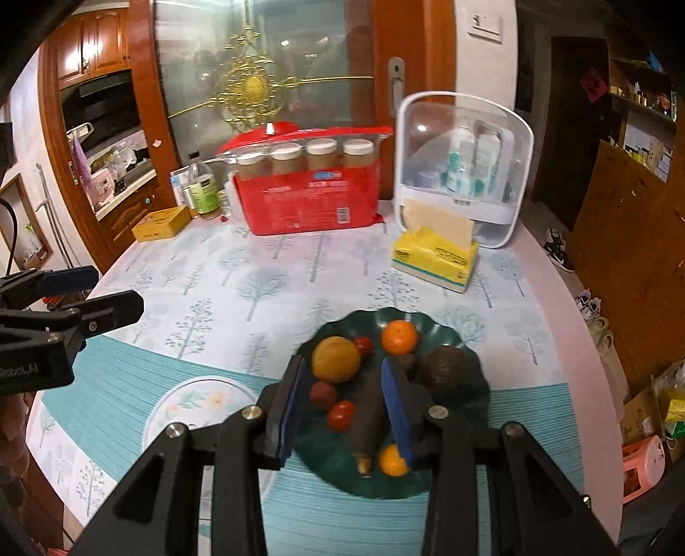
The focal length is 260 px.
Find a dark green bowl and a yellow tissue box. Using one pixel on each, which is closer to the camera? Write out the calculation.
Dark green bowl: pixel (322, 448), depth ≈ 23.6 cm
Yellow tissue box: pixel (422, 253), depth ≈ 39.7 cm
Comparison: 23.6 < 39.7
Closer to the camera: dark green bowl
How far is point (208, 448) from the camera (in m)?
0.06
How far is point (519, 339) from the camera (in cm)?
32.5
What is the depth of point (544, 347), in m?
0.31
